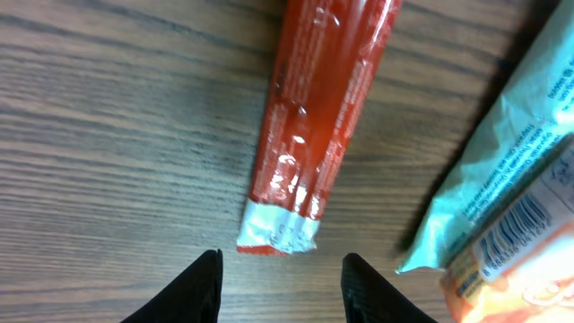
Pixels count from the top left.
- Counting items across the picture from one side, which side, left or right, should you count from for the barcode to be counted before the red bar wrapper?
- Right.
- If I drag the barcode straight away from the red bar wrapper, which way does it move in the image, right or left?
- Right.
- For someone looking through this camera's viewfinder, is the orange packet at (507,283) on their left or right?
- Right.
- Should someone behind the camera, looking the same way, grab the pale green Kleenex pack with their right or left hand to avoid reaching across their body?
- Right.
